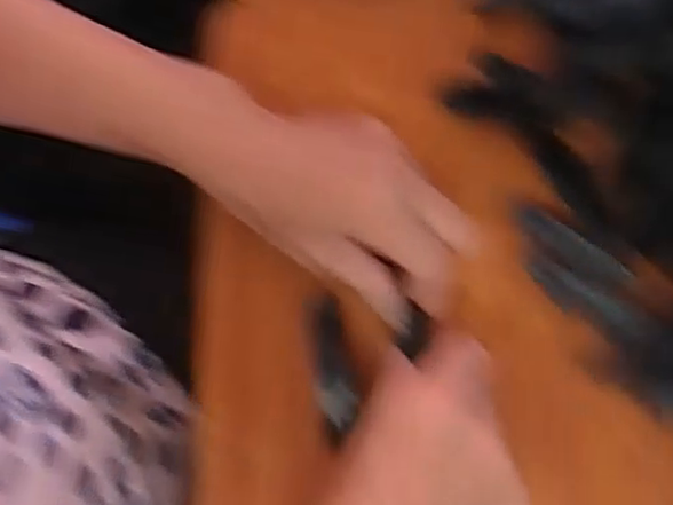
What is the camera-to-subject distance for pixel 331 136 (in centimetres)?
34.7

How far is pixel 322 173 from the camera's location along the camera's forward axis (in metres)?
0.34

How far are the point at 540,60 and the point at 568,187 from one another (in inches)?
2.67

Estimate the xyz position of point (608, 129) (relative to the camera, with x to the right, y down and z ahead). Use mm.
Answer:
(139, -63, 371)

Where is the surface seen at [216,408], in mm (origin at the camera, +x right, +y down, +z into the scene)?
(-60, 79, 389)

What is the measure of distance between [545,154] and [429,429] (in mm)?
163

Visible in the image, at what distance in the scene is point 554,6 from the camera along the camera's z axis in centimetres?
38.6

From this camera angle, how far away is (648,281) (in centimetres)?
36.9

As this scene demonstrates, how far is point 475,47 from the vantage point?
1.276ft

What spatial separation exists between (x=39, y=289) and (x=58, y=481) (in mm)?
156

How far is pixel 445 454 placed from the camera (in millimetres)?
296

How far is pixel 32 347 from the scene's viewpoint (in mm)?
356

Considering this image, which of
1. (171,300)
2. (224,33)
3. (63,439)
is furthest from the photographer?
(171,300)

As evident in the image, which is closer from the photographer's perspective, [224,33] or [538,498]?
[538,498]

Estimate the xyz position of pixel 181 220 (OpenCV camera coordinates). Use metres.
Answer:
(-0.123, -0.026, 0.616)

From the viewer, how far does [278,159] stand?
33.8 centimetres

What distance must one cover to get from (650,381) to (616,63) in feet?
0.54

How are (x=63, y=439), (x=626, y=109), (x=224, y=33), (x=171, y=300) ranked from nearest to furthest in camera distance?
(x=63, y=439)
(x=626, y=109)
(x=224, y=33)
(x=171, y=300)

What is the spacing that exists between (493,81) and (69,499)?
0.28m

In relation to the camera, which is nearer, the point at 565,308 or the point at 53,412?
the point at 53,412

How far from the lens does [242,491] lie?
37.6 centimetres

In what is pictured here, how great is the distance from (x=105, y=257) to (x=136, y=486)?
10.97 inches

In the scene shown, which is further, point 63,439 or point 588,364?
point 588,364
